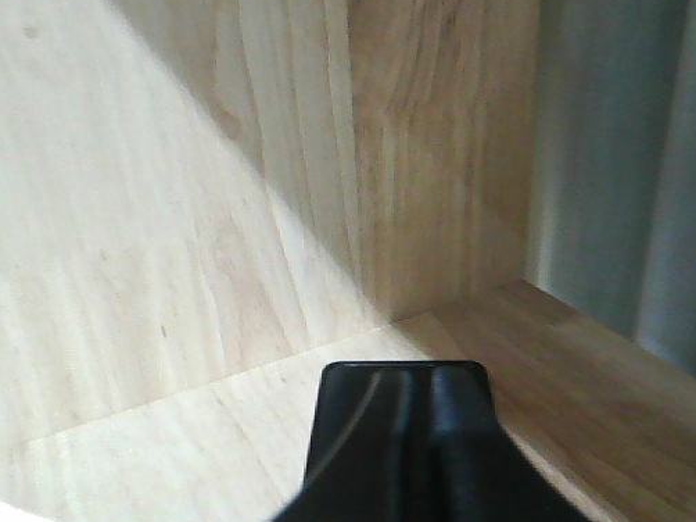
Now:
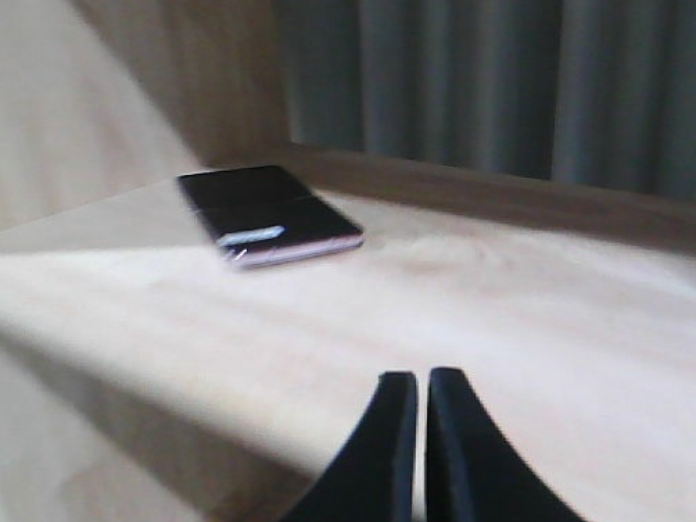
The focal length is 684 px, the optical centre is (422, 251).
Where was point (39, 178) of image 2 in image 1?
[127, 358]
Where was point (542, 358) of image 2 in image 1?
out of view
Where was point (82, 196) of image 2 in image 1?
[194, 374]
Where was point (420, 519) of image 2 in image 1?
on the gripper
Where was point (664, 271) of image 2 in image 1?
out of view
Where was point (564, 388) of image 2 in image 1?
out of view
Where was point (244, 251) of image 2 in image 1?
out of view
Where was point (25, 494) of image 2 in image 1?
out of view
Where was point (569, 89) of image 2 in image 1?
out of view
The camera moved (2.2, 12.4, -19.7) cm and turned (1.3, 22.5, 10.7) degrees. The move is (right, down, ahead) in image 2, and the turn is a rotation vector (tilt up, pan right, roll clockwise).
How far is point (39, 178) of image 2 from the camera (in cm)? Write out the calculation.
Match in image 1: (127, 358)
Lens distortion: small
Corrected for the turn = (127, 358) rotated by (-1.3, -22.5, -10.7) degrees = (-243, 510)
Disparity in y = 510 − 178 = 332 px
Pixels from centre = 510 − 251 = 259 px
Depth = (focal length × move down − pixels from centre × move ahead) ÷ disparity = (684 × 12.4 − 259 × (-19.7)) ÷ 332 = (8481.6 − (-5102.3)) ÷ 332 = 13583.9 ÷ 332 = 40.9 cm
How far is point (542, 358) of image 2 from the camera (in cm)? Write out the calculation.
Match in image 1: out of view, so can't triangulate
Depth ≈ 27.0 cm
